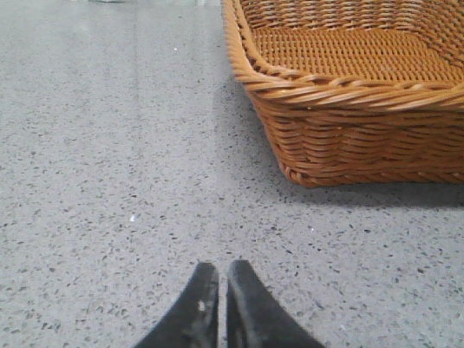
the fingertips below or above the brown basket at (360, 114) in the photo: Below.
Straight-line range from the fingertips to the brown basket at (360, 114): 11.4cm.
